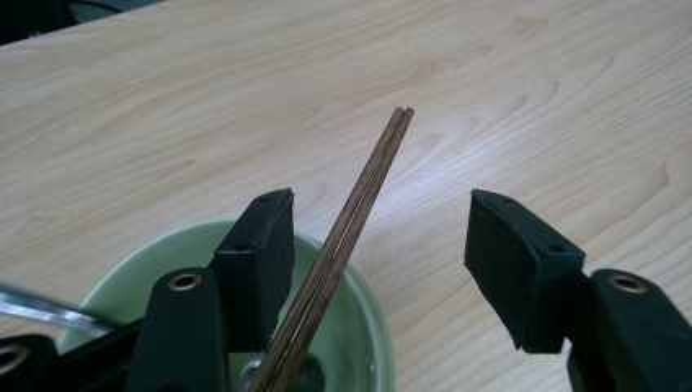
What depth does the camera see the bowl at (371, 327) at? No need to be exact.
About 5 in from the camera.
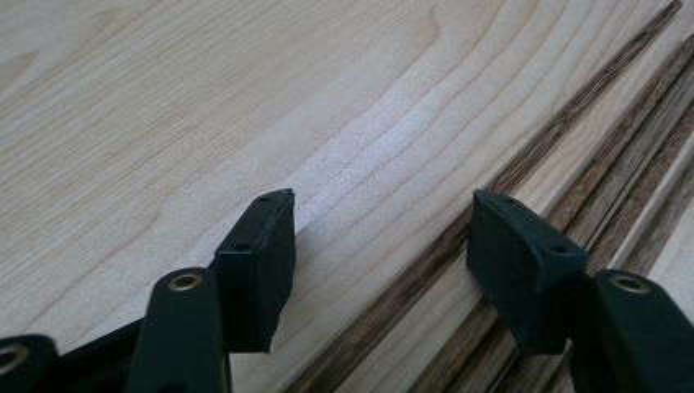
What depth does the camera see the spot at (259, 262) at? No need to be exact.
About 3 in from the camera.
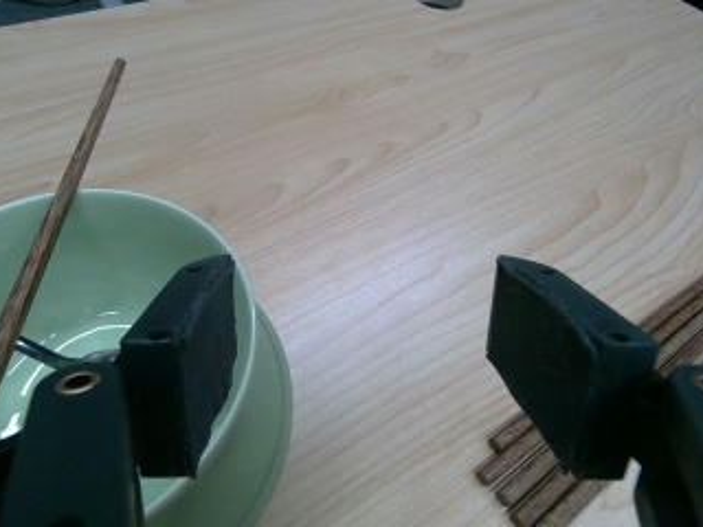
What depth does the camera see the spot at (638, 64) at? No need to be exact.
About 17 in from the camera.
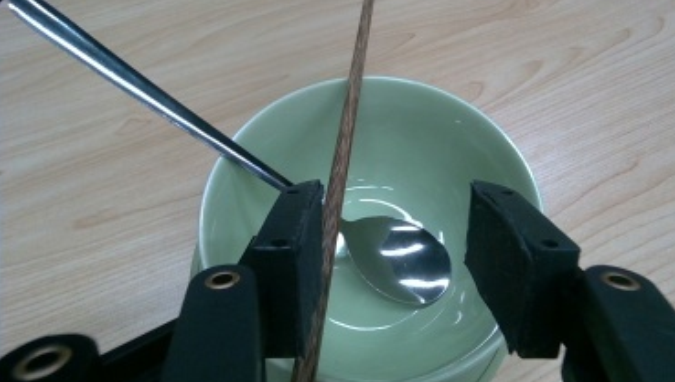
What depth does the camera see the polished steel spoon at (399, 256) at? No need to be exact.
About 7 in from the camera.
